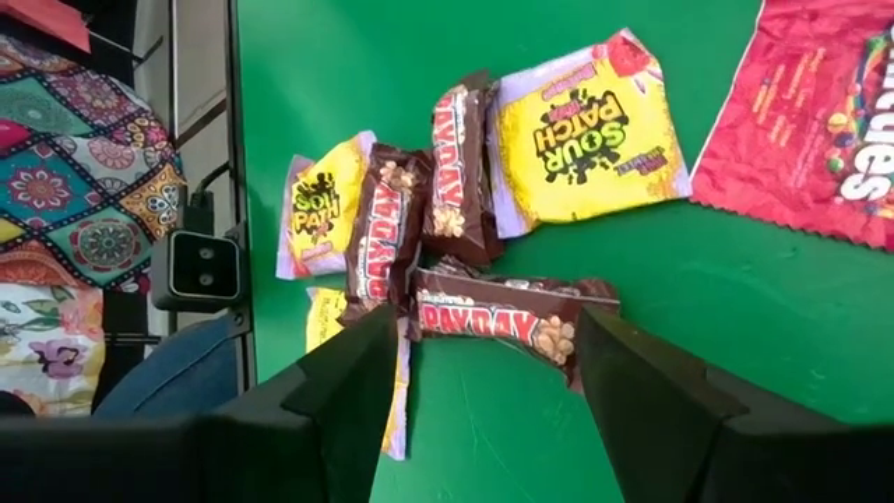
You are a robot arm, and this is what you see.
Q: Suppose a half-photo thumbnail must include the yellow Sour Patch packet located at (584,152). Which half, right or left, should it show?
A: Right
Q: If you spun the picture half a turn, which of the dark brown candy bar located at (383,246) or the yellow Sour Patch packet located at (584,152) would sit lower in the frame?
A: The yellow Sour Patch packet
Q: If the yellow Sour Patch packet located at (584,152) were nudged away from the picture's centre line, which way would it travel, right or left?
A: Right
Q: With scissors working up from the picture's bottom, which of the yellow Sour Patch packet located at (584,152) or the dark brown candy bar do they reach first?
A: The dark brown candy bar
